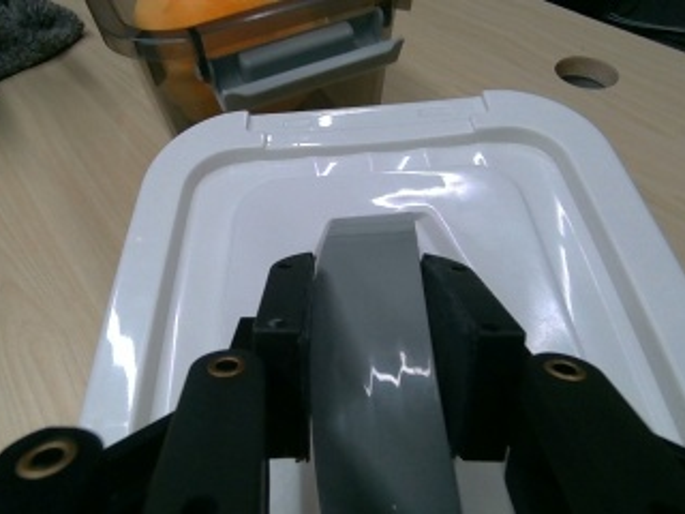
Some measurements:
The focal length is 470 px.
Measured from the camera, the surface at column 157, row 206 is 0.156 m away.
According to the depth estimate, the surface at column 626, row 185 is 0.155 m from the camera.
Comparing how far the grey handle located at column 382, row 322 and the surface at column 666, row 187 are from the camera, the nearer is the grey handle located at column 382, row 322.
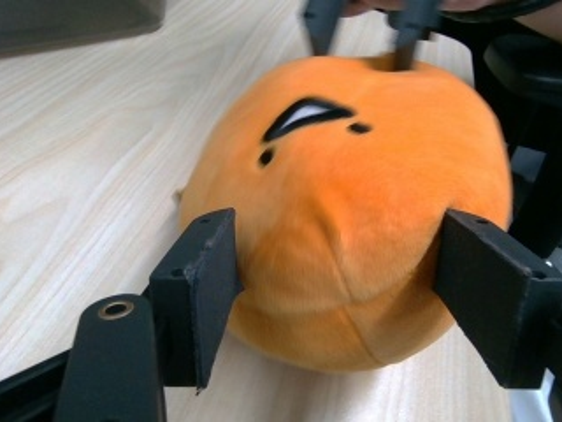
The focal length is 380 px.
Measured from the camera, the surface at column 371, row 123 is 0.116 m away.
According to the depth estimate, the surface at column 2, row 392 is 0.060 m from the camera.
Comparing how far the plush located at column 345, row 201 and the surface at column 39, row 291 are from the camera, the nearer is the plush located at column 345, row 201.
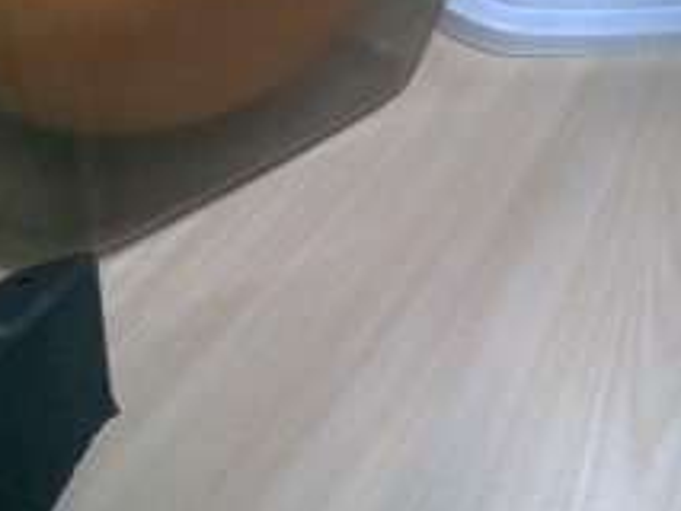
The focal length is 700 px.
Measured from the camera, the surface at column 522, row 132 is 0.293 m away.
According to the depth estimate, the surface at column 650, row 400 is 0.209 m from the camera.
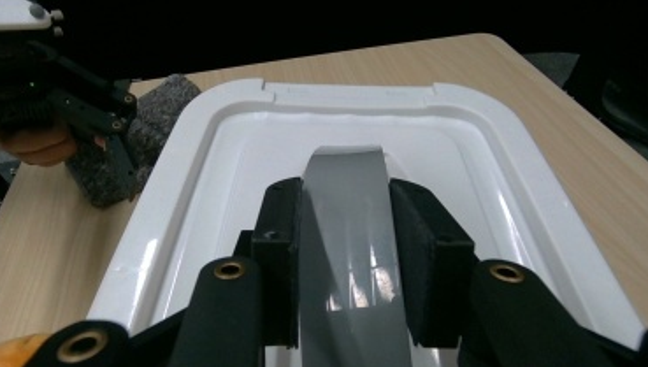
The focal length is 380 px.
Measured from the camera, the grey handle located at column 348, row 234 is 0.088 m away.
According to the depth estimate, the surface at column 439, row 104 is 0.202 m from the camera.
